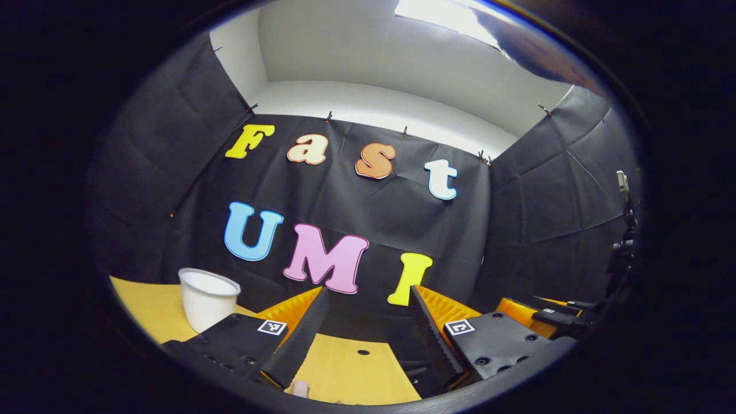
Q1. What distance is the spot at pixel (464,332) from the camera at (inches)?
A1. 2.1 in from the camera.

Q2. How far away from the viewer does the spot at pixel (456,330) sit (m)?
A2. Close to 0.056 m.

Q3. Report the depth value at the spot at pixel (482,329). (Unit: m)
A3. That's 0.051 m.

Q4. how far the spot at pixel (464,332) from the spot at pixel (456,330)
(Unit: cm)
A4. It comes to 0.4 cm.

